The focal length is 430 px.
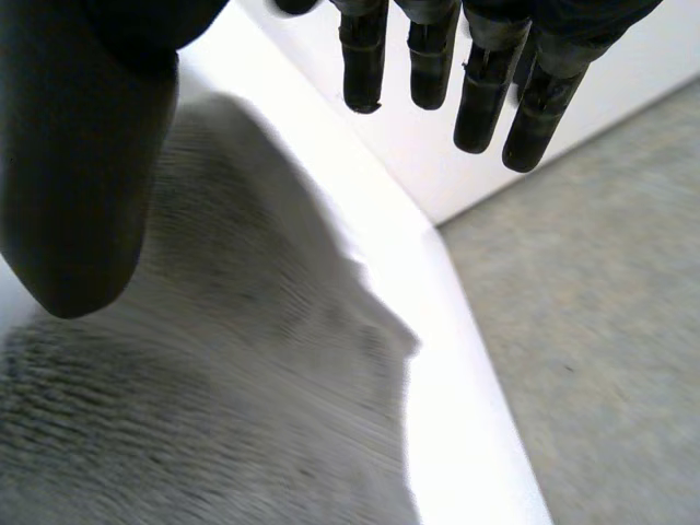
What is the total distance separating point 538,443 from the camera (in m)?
0.579

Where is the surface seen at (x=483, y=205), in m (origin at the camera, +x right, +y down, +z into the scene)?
(0.269, -0.105, 0.840)

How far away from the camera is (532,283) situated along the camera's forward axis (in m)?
0.700

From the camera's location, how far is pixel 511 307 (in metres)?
0.702

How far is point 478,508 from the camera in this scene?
38.9cm

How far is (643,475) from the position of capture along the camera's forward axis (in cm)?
49.9

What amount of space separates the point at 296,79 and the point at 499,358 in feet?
1.671

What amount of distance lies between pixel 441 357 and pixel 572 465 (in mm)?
232

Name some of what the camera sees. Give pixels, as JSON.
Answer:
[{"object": "towel", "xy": [219, 394]}]

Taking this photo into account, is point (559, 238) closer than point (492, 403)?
No

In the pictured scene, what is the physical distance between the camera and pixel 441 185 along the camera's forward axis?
79.2 cm

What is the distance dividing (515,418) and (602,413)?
11.1 cm

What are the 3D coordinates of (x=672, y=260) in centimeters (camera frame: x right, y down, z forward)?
(45.1, 0.3, 59.0)

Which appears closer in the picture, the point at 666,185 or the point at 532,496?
the point at 532,496

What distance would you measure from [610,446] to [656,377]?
10.4 centimetres

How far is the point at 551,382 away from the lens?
60.8 centimetres

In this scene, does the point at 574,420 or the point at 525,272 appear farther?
the point at 525,272

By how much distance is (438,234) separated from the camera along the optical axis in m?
0.844
